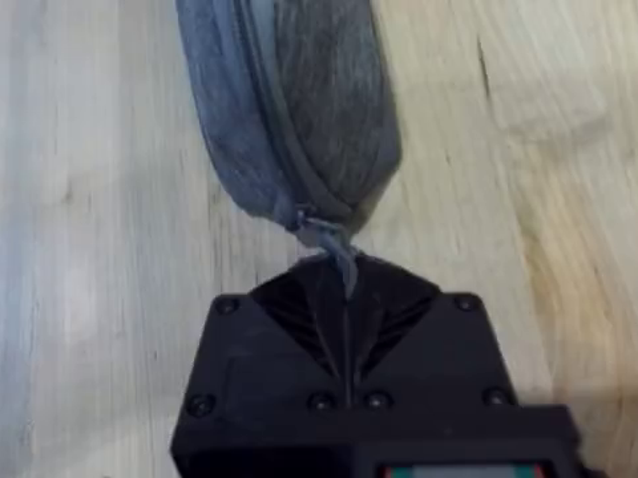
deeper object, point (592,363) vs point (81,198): point (81,198)
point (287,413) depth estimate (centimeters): 10
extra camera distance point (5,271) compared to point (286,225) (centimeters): 4
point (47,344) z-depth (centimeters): 24
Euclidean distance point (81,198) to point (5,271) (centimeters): 5
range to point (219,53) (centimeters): 15
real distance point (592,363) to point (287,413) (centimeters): 13
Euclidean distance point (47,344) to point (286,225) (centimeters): 13
